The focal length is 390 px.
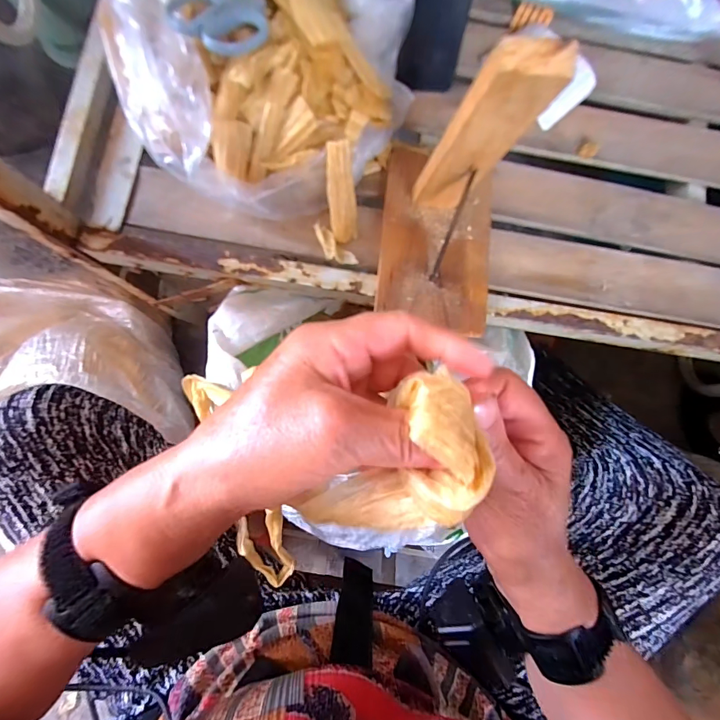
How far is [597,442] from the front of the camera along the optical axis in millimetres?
430

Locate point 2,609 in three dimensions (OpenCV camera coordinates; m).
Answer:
(-0.153, 0.107, 0.165)

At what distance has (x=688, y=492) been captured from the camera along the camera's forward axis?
33.8cm

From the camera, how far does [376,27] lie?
31.0 centimetres

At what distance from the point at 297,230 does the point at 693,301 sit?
1.318ft

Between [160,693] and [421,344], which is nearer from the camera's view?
[421,344]

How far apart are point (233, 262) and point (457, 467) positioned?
289 mm

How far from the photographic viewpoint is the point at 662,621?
31.6 cm

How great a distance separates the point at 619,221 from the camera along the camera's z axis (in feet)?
1.281

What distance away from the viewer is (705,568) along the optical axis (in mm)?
313

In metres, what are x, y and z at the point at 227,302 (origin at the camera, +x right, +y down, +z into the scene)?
(-0.127, -0.055, 0.371)

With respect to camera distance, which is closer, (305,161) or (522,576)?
(522,576)

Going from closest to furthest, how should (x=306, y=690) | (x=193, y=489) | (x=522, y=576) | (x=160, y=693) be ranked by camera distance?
(x=193, y=489) → (x=522, y=576) → (x=306, y=690) → (x=160, y=693)

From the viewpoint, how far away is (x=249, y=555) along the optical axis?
358mm

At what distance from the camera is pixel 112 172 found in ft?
1.158

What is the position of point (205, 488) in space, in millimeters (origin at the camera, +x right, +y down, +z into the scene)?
(-59, 49, 148)

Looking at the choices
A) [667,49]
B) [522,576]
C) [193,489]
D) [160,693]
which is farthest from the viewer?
[667,49]

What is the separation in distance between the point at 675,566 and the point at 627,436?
5.45 inches

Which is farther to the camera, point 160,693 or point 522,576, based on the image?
point 160,693

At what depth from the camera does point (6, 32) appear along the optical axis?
0.258m

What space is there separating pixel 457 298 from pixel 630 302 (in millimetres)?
178

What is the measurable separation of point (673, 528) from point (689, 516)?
0.018 m

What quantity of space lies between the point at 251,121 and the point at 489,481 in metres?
0.320
